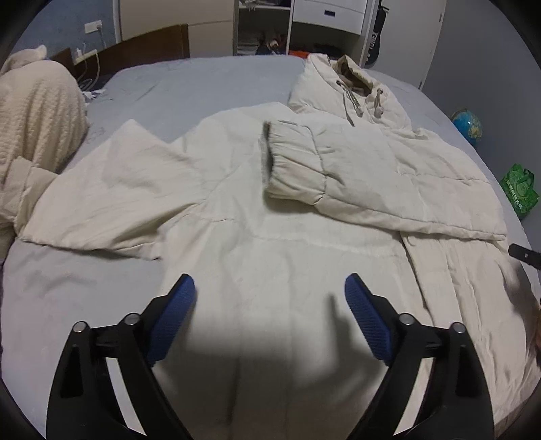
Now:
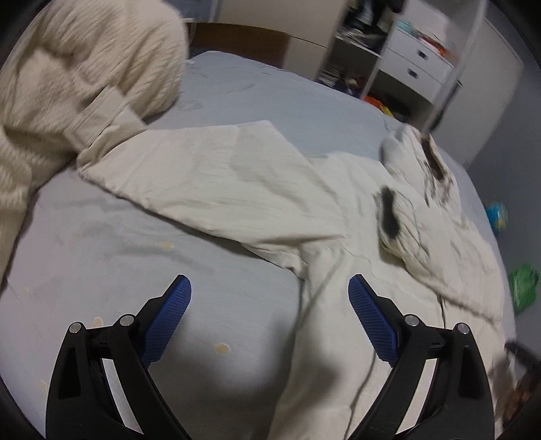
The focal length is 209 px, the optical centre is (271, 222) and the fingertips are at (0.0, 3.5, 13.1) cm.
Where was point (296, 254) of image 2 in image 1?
[159, 241]
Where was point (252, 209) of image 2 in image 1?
[112, 212]
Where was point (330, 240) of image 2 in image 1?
[180, 214]
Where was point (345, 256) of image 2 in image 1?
[199, 226]
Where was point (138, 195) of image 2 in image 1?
[48, 237]
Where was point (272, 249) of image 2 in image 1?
[131, 244]
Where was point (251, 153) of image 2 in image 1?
[115, 158]
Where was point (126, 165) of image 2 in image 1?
[42, 216]
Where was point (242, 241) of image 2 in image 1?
[103, 246]
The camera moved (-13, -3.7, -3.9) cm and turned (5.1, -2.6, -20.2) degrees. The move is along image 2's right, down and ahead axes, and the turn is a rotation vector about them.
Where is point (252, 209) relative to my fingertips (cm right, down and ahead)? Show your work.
Same point in image 1: (112, 212)
Lens distortion: too large to triangulate
Estimated depth ~ 22.2 cm
Right of the camera = (x - centre x) * depth / focal length = (252 - 271) * 22.2 / 209 = -2.0 cm
Down from the camera = (y - centre y) * depth / focal length = (209 - 222) * 22.2 / 209 = -1.4 cm
Offset = (right, down, depth) - fingertips = (-2.0, -1.4, 22.2) - (0.0, 3.5, 13.1) = (-2.0, -4.9, 9.1) cm
Between the fingers? no
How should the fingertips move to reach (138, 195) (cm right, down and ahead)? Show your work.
Same point in image 1: (48, 237)
Lens distortion: too large to triangulate
Estimated depth ~ 21.9 cm
Right of the camera ~ -16.3 cm
Down from the camera ~ -3.3 cm
Offset = (right, down, depth) - fingertips = (-16.3, -3.3, 21.9) - (0.0, 3.5, 13.1) = (-16.3, -6.8, 8.8) cm
Between the fingers? no
